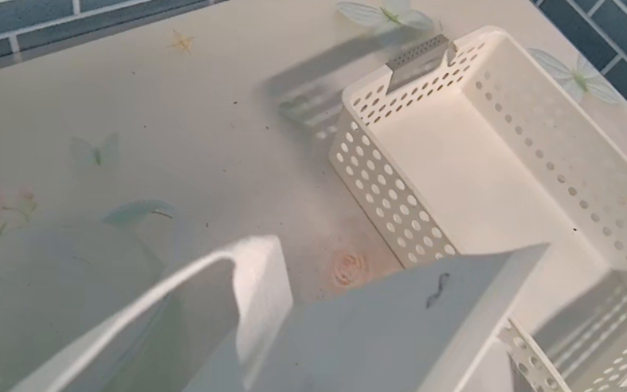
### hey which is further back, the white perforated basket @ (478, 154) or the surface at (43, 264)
the white perforated basket @ (478, 154)

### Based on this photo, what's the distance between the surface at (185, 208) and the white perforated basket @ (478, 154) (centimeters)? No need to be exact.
approximately 31cm

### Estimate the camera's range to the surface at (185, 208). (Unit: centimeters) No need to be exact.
approximately 46cm

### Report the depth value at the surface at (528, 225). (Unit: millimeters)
approximately 549mm

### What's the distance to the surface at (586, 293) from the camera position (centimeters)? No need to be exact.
approximately 53cm

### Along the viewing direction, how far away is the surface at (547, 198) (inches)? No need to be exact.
approximately 22in

